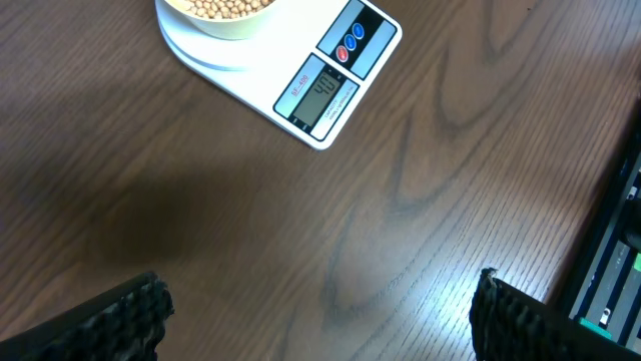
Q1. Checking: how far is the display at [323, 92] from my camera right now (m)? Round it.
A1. 0.30 metres.

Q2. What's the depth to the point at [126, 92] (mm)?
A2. 312 millimetres.

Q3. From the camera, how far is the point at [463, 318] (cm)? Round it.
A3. 29 centimetres.

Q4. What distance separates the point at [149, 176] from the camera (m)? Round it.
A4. 0.30 metres.

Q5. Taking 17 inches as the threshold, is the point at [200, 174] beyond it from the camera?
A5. Nope.

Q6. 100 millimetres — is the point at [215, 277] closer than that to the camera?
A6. Nope.

